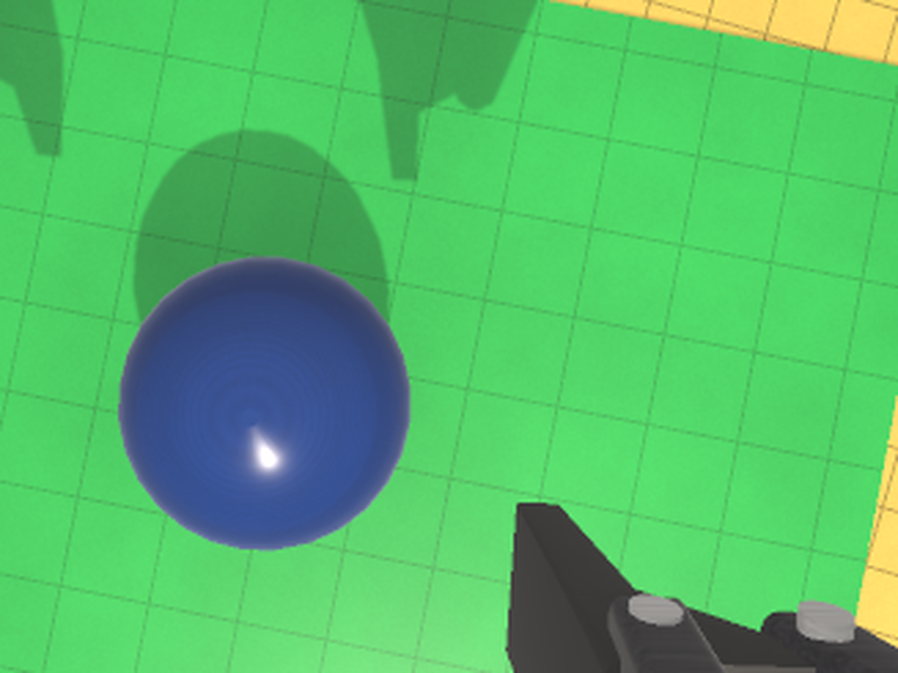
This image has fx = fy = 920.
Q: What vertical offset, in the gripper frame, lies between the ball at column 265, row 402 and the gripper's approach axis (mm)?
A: up 10
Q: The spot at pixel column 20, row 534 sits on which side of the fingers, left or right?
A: left
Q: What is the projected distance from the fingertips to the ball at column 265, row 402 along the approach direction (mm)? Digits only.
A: 40
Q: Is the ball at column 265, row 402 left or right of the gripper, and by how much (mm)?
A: right 2
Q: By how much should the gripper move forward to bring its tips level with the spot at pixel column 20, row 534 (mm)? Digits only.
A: 93
